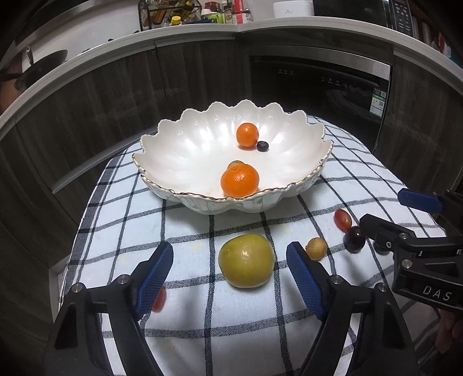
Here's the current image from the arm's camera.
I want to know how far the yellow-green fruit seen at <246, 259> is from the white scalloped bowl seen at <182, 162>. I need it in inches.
I'd say 8.6 in.

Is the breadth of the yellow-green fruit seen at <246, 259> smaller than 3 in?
Yes.

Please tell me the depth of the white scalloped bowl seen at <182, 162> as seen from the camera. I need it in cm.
The camera is 29.5 cm from the white scalloped bowl seen at <182, 162>.

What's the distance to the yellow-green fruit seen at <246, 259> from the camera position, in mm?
Looks like 129 mm.

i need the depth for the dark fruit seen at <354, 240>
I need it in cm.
15.0 cm, roughly.

